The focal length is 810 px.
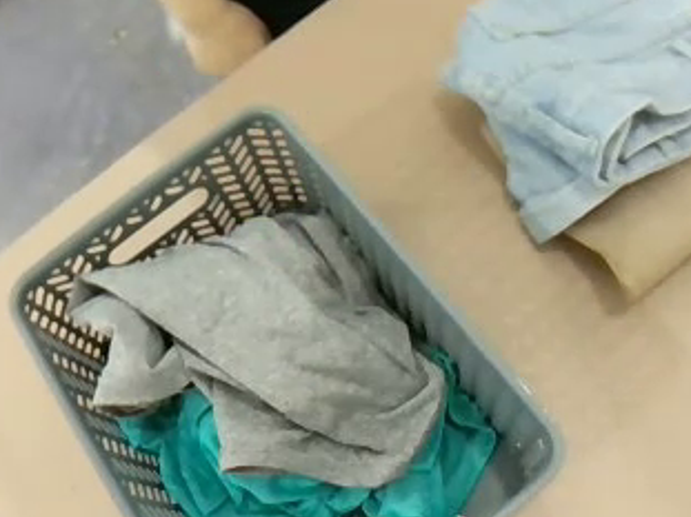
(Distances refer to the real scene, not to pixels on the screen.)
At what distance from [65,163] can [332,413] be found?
57.88 inches

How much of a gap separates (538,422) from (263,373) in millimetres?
164

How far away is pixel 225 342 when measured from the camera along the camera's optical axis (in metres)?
0.48

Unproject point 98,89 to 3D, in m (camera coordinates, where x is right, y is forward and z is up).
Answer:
(-0.581, 1.831, 0.407)

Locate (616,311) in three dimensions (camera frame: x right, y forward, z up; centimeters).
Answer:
(19.6, 56.0, -3.8)

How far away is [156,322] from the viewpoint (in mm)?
490

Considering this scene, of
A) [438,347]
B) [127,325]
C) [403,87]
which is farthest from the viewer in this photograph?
[403,87]

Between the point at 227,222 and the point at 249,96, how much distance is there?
5.57 inches

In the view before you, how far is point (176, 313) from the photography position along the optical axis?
0.49 metres

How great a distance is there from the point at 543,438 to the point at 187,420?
220mm

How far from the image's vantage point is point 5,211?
1.75m

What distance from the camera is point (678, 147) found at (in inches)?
20.75

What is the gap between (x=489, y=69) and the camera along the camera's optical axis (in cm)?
55.3

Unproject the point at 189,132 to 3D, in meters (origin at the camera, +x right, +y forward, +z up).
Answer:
(-0.132, 0.678, 0.109)

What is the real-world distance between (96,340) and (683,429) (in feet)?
1.42

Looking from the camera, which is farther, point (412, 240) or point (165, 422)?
point (412, 240)

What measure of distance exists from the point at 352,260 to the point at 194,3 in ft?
1.15

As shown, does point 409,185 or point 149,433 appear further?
point 409,185

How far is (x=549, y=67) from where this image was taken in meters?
0.53

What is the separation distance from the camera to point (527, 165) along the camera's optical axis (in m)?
0.56

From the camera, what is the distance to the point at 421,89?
25.74 inches

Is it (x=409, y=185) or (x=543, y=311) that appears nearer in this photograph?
(x=543, y=311)

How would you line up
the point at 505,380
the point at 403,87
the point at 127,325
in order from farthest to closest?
the point at 403,87
the point at 127,325
the point at 505,380
